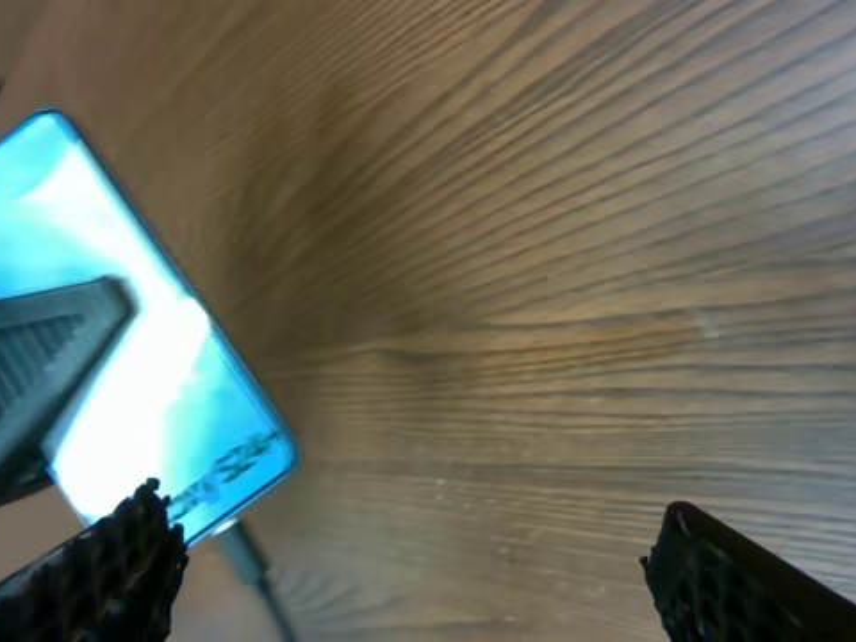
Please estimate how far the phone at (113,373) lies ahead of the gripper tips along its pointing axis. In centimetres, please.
10.3 cm
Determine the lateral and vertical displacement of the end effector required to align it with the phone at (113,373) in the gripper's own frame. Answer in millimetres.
Left by 111 mm, down by 30 mm
